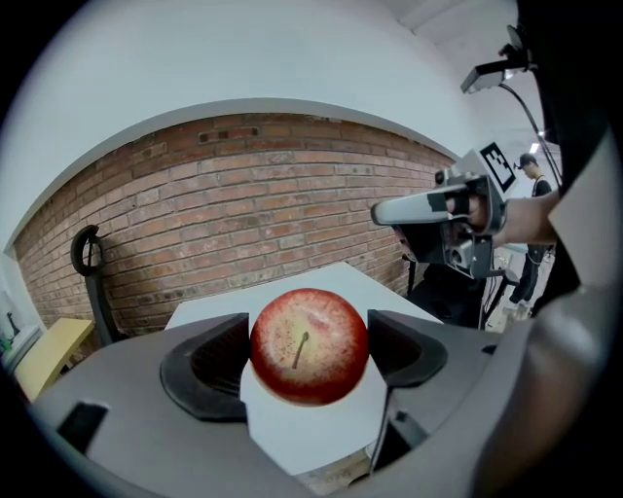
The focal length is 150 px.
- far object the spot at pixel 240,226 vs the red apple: spot at pixel 240,226
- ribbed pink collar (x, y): no ribbed pink collar in view
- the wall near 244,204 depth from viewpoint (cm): 50.3
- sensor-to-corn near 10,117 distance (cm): not in view
